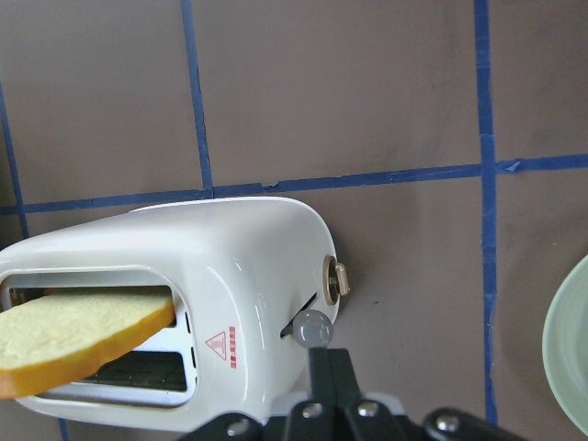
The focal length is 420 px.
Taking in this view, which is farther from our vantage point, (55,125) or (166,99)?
(55,125)

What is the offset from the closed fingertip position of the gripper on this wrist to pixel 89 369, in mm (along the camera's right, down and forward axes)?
(-110, 12, 41)

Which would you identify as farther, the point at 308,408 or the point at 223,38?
the point at 223,38

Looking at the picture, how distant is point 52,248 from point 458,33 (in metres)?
0.319

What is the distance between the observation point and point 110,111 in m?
0.420

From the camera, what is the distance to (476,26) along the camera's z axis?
313mm

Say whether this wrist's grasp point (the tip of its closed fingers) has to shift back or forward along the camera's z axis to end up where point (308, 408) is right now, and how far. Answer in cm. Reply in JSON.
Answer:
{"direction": "back", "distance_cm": 4.7}

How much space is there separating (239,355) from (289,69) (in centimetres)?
23.9

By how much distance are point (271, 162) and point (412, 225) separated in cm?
13.4

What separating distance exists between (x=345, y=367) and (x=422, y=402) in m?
0.281

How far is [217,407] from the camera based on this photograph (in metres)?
0.245

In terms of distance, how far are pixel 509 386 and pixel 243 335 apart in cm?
25.1

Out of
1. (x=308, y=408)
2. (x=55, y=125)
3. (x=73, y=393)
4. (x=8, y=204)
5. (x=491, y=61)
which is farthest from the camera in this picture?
(x=8, y=204)

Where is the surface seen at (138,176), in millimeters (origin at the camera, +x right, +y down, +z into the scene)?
(-161, -41, 424)

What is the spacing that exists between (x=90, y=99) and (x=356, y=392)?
1.352 ft

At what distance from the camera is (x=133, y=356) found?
293mm

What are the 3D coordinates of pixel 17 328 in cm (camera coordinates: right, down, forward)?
(-15.4, 6.1, 23.1)

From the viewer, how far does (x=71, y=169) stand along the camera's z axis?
447mm

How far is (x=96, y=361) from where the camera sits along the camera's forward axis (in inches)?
7.99

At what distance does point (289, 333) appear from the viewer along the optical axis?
0.812 feet

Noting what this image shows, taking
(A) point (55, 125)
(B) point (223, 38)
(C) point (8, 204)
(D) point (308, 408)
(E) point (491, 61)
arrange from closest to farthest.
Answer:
(D) point (308, 408) → (E) point (491, 61) → (B) point (223, 38) → (A) point (55, 125) → (C) point (8, 204)

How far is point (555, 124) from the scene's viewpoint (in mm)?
309

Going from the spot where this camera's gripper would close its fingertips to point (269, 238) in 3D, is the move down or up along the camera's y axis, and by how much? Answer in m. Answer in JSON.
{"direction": "up", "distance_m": 0.047}

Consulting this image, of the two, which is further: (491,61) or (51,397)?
(491,61)

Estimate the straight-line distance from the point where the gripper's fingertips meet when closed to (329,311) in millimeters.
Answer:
173

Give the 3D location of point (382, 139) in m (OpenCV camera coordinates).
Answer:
(0.068, -0.064, 0.348)

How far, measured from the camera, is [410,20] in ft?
1.068
